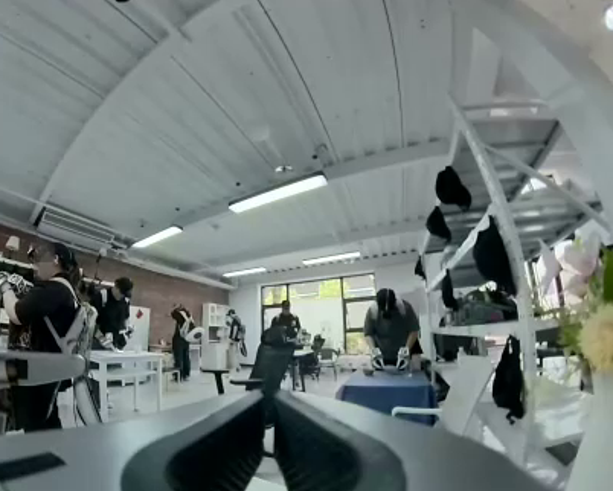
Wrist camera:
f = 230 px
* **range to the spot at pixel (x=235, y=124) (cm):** 205.1
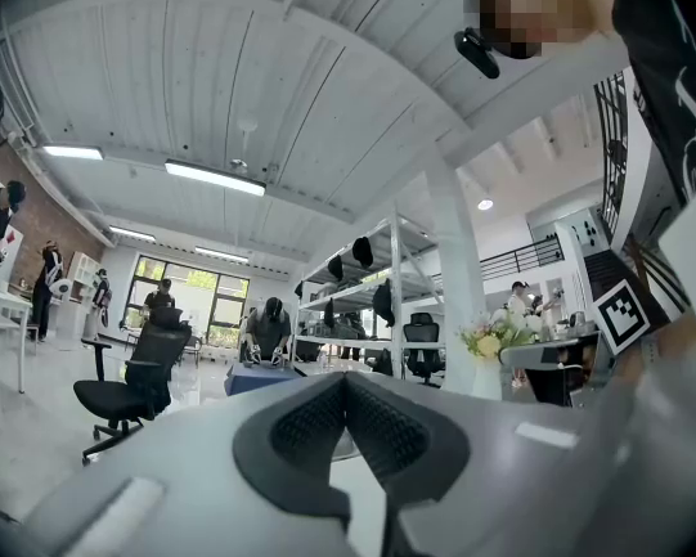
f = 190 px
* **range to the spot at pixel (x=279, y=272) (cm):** 531.5
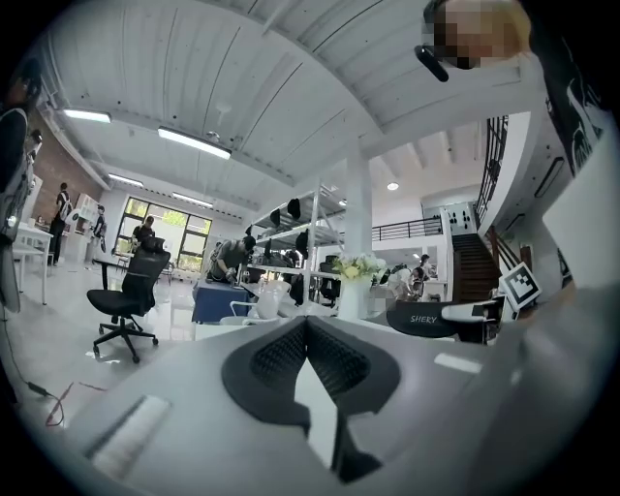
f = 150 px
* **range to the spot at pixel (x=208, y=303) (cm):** 146.4
